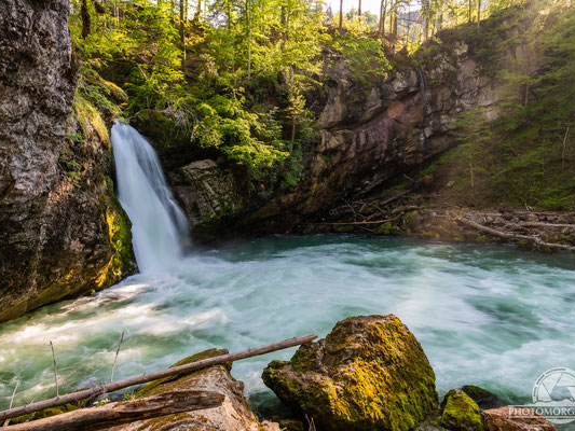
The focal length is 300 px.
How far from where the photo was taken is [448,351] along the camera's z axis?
493 centimetres

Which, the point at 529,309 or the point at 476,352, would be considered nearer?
the point at 476,352

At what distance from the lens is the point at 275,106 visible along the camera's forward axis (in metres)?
13.7

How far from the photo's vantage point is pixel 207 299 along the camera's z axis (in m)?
7.55

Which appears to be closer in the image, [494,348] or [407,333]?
[407,333]

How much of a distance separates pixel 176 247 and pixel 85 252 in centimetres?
431

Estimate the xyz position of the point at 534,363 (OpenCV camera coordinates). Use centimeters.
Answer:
(392, 235, 454)

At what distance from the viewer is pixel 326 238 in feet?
50.4

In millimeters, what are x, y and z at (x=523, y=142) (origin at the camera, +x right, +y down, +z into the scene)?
(13906, -4284, 16848)

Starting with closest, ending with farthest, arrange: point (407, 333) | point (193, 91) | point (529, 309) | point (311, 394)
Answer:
point (311, 394), point (407, 333), point (529, 309), point (193, 91)

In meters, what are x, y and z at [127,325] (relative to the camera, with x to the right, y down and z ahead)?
(-3.09, 2.15, 5.85)

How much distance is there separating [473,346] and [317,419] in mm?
3743

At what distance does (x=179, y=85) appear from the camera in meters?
10.9

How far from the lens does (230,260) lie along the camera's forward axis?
449 inches

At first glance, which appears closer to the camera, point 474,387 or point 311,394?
point 311,394

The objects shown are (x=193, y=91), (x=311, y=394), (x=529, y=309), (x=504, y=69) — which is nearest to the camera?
(x=311, y=394)

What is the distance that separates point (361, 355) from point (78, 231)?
579 cm

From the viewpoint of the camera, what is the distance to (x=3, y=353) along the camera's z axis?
4.75m

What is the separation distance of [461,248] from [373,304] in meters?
7.44

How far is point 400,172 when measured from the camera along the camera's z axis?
19177 mm

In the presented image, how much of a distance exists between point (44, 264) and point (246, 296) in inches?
166

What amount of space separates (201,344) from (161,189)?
21.1ft

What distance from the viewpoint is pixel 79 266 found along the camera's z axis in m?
6.21
